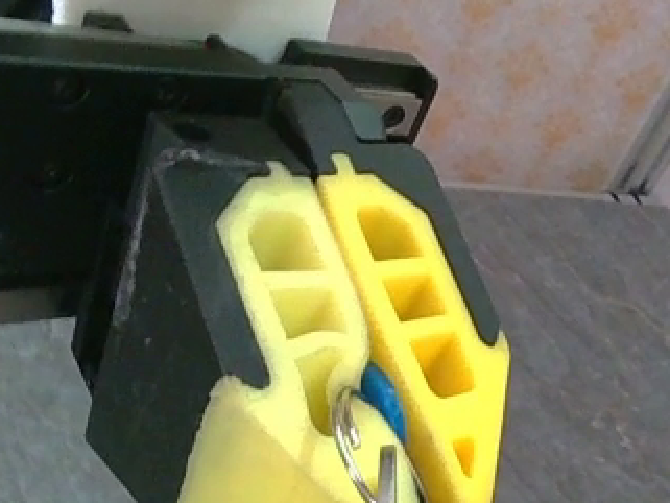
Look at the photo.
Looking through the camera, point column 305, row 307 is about 0.119 m away.
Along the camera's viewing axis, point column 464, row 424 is 0.120 m out.
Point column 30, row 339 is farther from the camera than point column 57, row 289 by 0.370 m.
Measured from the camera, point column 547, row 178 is 0.911 m away.
